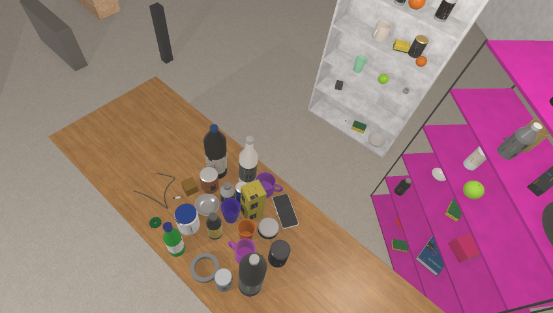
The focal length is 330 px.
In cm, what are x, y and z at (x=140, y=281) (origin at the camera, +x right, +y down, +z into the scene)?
(-75.5, 69.4, 184.7)

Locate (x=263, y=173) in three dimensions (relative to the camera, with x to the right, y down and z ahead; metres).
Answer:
(-0.057, 0.071, 1.422)

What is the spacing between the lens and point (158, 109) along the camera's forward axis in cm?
165.0

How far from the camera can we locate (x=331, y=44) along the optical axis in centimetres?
221.1

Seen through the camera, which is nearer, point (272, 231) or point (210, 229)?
point (210, 229)

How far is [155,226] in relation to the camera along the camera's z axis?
1311 mm

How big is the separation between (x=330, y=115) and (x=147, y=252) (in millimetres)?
1656

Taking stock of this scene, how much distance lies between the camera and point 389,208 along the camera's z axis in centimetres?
225.7

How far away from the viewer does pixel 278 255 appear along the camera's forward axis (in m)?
1.197

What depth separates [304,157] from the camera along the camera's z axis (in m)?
2.431

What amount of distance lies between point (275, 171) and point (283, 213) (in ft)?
3.114

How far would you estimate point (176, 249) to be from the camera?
1.200 m

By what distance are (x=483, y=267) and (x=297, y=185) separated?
3.777 feet

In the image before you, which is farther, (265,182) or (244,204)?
(265,182)

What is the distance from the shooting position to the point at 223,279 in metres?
1.145

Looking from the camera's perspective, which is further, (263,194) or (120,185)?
(120,185)

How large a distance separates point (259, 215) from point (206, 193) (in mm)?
240
